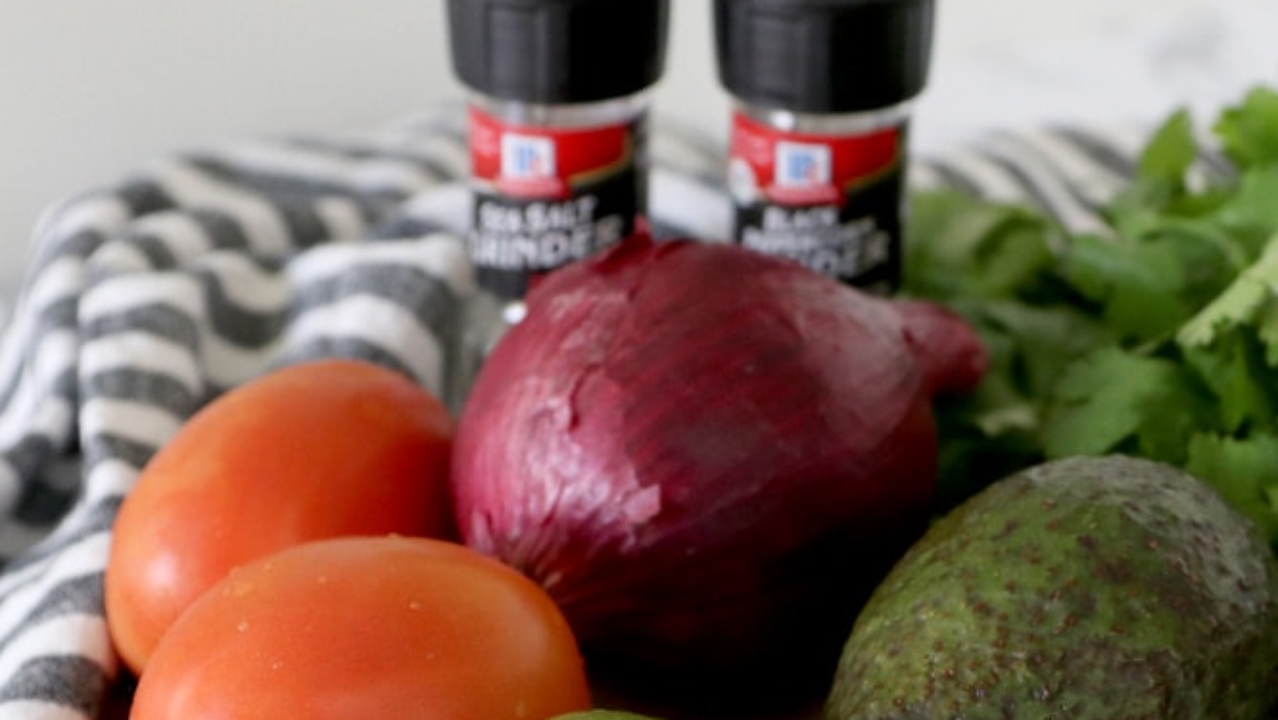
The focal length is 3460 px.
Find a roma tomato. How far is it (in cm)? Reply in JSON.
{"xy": [340, 711], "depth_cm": 51.0}
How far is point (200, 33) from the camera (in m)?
0.727
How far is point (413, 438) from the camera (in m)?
0.585
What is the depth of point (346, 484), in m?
0.570
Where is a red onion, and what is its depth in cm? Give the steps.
Location: (709, 457)
Edges: (455, 484), (981, 375)
Span in pixels = √((981 - 455)² + (484 - 375)²) = 537 px
Physical span ≈ 8.7 cm
Distance = focal length · physical span / span in pixels = 3460 · 8.7 / 537 = 56.1 cm
